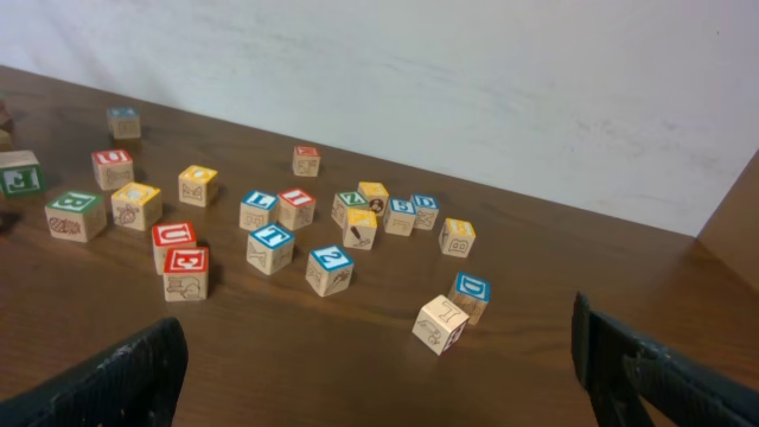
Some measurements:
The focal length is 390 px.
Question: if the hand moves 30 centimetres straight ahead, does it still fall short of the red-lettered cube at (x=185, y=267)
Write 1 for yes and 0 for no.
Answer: 0

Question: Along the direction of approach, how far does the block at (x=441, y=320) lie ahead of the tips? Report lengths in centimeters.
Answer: That'd be 17.1 centimetres.

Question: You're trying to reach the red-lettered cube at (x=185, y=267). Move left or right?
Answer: Left for the red-lettered cube at (x=185, y=267).

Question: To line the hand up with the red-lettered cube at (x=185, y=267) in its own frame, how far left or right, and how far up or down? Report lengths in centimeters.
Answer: In the gripper's own frame, pointing the fingers straight at the red-lettered cube at (x=185, y=267) calls for a shift of 14.5 centimetres to the left and 8.7 centimetres down.

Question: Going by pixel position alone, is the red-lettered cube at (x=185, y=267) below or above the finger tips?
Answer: The red-lettered cube at (x=185, y=267) appears above the finger tips in the picture.

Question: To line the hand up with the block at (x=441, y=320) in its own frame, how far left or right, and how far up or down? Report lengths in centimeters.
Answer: The sideways and vertical offset from the gripper's axis to the block at (x=441, y=320) is 5.1 centimetres to the right and 13.5 centimetres down.

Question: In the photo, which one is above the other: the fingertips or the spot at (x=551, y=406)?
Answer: The fingertips appear above the spot at (x=551, y=406) in the photo.

